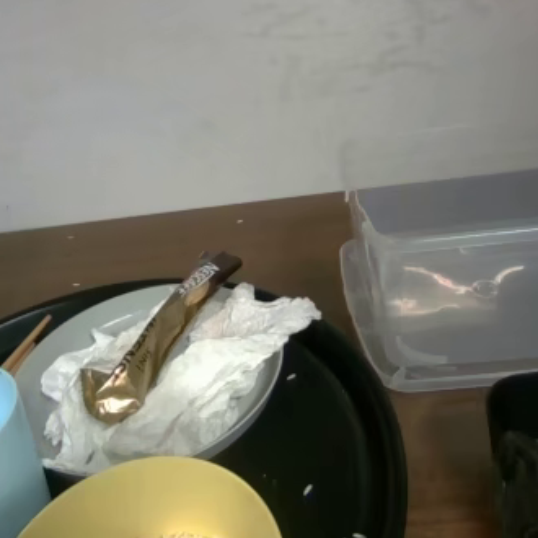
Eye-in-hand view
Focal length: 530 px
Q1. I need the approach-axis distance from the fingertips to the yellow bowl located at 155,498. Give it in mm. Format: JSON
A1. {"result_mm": 108}

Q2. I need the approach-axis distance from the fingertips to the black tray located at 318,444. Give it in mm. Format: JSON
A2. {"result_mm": 158}

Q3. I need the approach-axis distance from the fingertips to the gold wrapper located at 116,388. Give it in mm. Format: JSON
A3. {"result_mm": 180}

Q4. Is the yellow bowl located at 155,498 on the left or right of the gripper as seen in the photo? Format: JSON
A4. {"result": "left"}

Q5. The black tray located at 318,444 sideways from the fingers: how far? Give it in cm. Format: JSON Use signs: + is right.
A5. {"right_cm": 4.5}

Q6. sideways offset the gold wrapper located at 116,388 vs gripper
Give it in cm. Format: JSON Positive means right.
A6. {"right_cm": -7.2}

